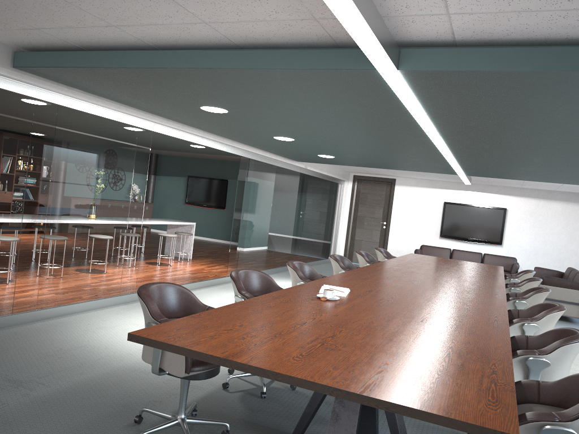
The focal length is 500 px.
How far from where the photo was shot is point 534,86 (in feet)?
8.61

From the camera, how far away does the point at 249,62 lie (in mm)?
2966

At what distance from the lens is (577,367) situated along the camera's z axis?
4.95 metres

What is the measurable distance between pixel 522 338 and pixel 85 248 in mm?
3807

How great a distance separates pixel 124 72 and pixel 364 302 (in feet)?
7.33

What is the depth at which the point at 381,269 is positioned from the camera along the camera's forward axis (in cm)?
520

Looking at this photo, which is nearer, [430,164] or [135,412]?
[135,412]

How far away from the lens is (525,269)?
35.1 ft

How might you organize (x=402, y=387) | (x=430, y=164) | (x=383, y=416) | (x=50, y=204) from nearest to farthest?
(x=402, y=387), (x=383, y=416), (x=50, y=204), (x=430, y=164)

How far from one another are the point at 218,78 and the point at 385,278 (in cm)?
232

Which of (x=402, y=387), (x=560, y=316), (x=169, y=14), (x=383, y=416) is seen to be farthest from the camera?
(x=560, y=316)

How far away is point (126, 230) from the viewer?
5.28 meters

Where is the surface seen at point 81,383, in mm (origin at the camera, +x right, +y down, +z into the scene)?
(-1299, 1042, 3127)

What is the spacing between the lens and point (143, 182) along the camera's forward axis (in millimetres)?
5441

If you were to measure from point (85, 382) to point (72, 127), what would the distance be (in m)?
2.34

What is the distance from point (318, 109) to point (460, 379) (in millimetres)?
2603

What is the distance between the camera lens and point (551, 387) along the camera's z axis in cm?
208

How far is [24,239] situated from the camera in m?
4.15

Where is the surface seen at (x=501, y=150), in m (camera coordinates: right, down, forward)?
(2.08, -0.65, 4.92)

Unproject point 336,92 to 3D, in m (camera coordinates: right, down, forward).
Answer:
(0.31, -0.82, 3.29)

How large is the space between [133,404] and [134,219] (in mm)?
2777

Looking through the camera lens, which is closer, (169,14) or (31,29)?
(169,14)

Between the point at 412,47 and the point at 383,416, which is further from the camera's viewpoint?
the point at 383,416
